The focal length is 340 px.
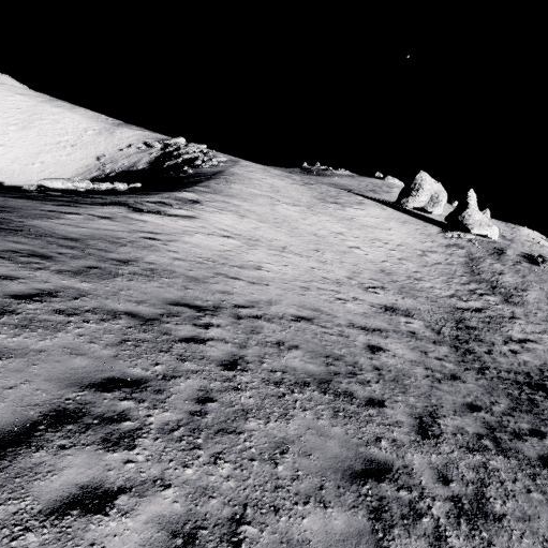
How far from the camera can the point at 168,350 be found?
6.38 m

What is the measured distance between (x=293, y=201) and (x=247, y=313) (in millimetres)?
31231

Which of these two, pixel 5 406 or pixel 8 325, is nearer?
pixel 5 406

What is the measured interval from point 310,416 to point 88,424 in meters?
3.48

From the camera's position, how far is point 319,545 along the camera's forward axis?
3.47 meters

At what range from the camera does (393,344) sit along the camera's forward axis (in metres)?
12.6

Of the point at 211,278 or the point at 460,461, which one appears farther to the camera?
the point at 211,278

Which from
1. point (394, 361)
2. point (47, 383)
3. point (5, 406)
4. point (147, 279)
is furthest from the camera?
point (394, 361)

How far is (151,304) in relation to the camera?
27.0 feet

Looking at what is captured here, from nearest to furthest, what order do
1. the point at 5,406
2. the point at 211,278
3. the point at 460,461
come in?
1. the point at 5,406
2. the point at 460,461
3. the point at 211,278

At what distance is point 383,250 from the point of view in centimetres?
3461

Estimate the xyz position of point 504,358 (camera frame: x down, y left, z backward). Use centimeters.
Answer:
(421, -1137, -1677)

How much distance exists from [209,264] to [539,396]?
13.5 meters

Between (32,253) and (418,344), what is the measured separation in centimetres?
1360

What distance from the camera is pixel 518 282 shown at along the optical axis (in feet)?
115

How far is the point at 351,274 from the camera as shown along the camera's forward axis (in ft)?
78.7

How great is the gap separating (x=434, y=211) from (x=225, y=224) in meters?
48.9

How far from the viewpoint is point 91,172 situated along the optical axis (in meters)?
57.0

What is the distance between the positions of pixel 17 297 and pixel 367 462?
6.81 m

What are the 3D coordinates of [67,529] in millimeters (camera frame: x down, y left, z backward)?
(2211, 1790, -2804)

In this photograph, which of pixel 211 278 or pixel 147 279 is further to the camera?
pixel 211 278

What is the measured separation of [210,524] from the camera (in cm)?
328

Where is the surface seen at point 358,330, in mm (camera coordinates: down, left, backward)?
(2133, -3139, -12611)
